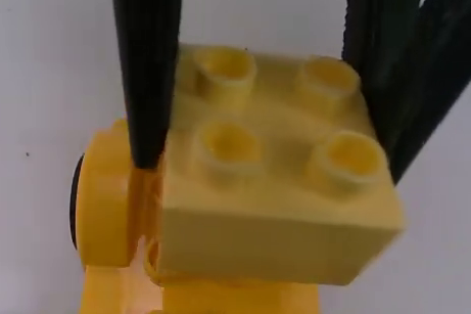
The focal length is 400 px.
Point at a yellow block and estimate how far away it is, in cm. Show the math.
Pixel: (277, 188)
Edges: (163, 159), (390, 174)
Apparent span = sqrt((390 - 163)**2 + (174 - 159)**2) = 227 px
True span ~ 3.2 cm
Depth = focal length * true span / apparent span = 400 * 3.2 / 227 = 5.6 cm
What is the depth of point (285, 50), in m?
0.14
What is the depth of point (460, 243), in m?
0.11
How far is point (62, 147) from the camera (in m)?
0.12
